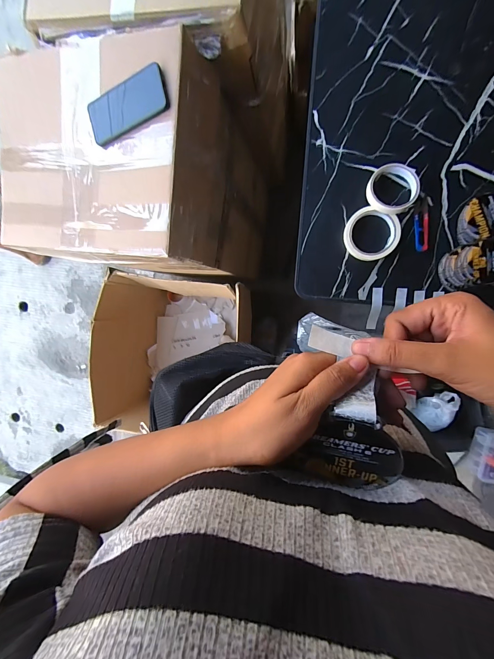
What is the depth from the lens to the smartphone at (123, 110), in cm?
52.5
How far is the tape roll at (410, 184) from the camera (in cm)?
52.9
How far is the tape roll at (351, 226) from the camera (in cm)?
55.1
